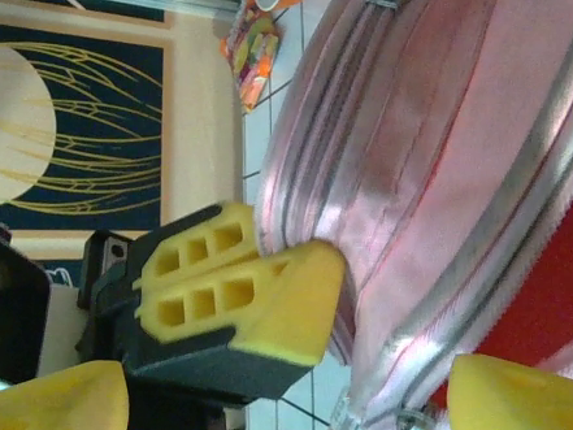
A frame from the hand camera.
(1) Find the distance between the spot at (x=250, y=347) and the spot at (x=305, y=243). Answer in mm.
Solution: About 33 millimetres.
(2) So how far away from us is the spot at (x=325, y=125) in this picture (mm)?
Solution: I'd estimate 112 millimetres.
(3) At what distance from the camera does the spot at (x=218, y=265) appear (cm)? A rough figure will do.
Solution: I'd say 16 centimetres.
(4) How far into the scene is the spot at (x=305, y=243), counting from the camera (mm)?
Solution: Close to 149 millimetres.
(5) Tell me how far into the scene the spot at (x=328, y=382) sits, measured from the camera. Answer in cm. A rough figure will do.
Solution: 55 centimetres.
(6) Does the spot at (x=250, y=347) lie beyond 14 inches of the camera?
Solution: no
